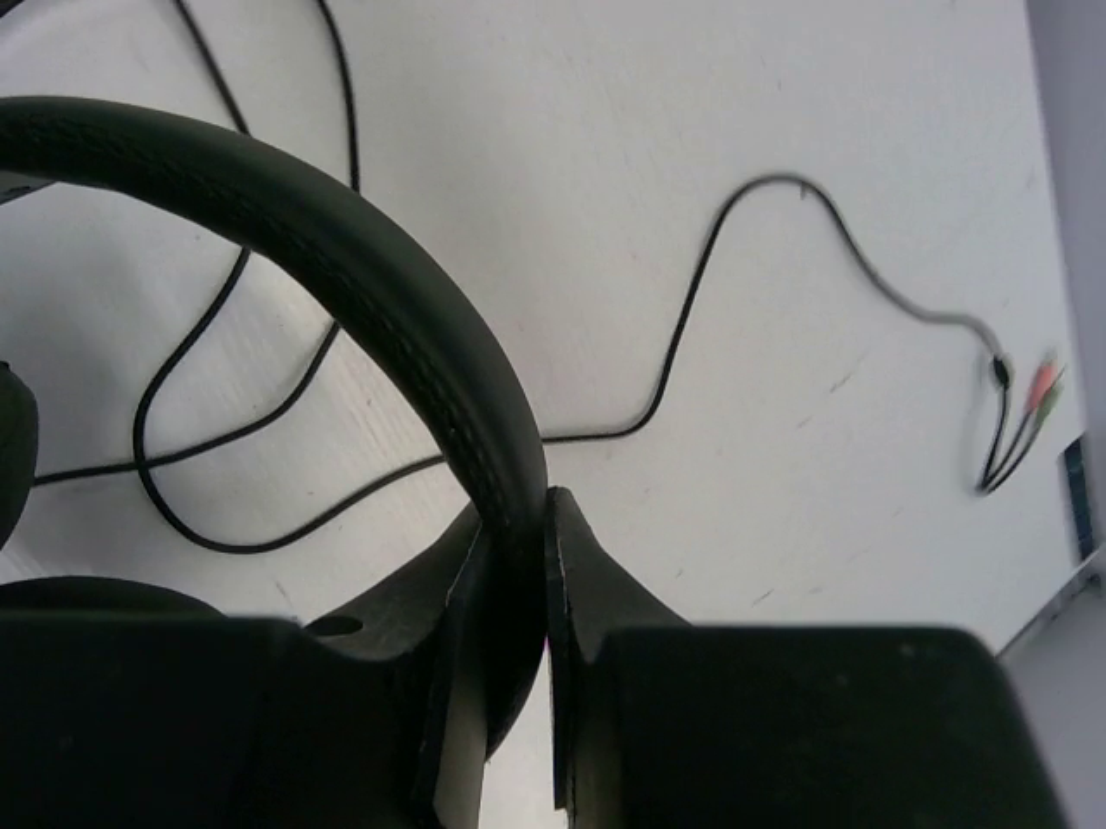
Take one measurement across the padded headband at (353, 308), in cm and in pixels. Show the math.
Actual span ≈ 9.7 cm
Endpoints: (64, 98), (542, 446)
Span in the image = √((542 − 64)² + (446 − 98)²) = 591 px
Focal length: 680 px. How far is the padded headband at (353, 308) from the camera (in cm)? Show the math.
Depth = focal length × actual span ÷ span in the image = 680 × 9.7 ÷ 591 = 11.2 cm
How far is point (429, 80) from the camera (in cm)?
27.2
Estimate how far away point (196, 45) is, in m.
0.236
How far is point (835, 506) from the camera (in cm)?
41.3
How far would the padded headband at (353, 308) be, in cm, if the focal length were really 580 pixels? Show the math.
Depth = focal length × actual span ÷ span in the image = 580 × 9.7 ÷ 591 = 9.5 cm
